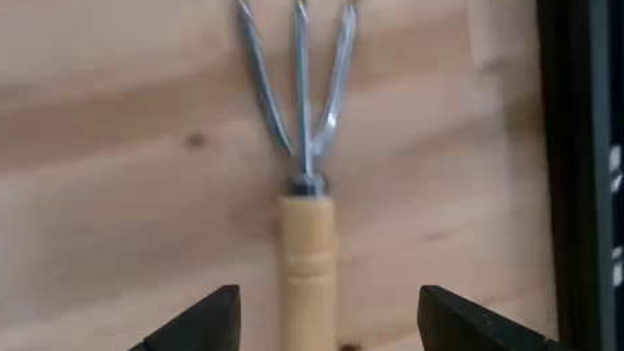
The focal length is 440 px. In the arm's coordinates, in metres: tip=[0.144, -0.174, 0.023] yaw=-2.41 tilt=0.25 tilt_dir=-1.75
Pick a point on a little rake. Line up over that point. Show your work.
Little rake: at (304, 186)
Going straight down, the gripper lands at: (306, 260)
Error right in the picture ≈ 0.000 m
Error up in the picture ≈ 0.024 m
Picture right, in the arm's axes = (cos(yaw), sin(yaw)) = (cos(-2.41), sin(-2.41)) = (-0.744, -0.668)
Picture up, in the arm's axes = (-sin(yaw), cos(yaw)) = (0.668, -0.744)
Move = error right × picture right + error up × picture up = 0.000 × (-0.744, -0.668) + 0.024 × (0.668, -0.744) = (0.016, -0.018) m
Goal = tip + move = (0.144, -0.174) + (0.016, -0.018) = (0.160, -0.192) m
Length of the move = √(0.016² + (-0.018)²) = 0.024 m
Already lined up (within 0.02 m)? 0.024 ≥ 0.02, so no
